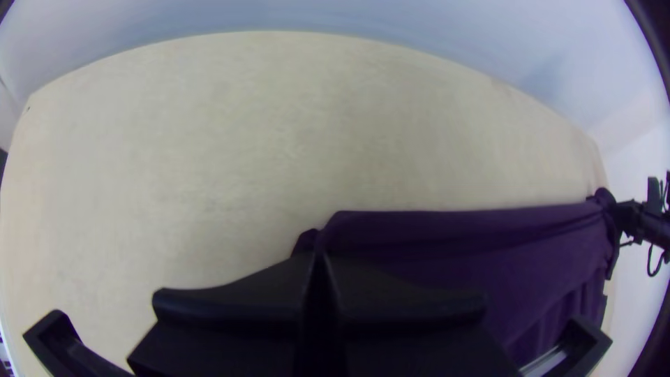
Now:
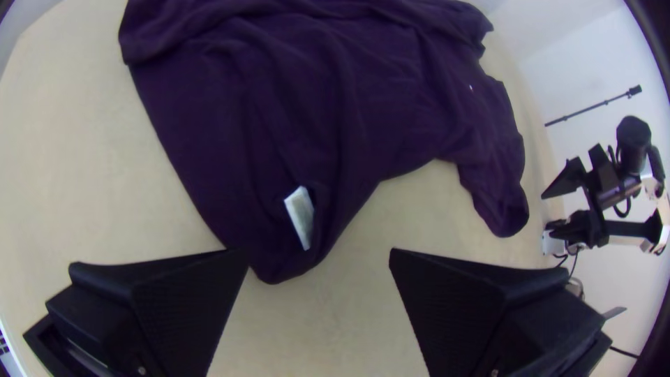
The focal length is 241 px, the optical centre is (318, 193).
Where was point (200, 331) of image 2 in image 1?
on the gripper
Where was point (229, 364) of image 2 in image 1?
out of view
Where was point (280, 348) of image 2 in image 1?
out of view
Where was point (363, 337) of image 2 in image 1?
out of view
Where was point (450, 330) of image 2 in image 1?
on the gripper
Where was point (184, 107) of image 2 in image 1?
out of view
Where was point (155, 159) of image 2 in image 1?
out of view
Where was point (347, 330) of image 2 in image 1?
out of view
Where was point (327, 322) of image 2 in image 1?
out of view
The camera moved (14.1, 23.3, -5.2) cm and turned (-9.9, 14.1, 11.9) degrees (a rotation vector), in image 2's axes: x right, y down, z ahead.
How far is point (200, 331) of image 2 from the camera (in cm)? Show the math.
Match in image 1: it moves with the camera, so can't triangulate
Depth ~ 6.4 cm
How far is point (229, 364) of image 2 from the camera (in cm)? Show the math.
Match in image 1: out of view, so can't triangulate
Depth ~ 14.4 cm
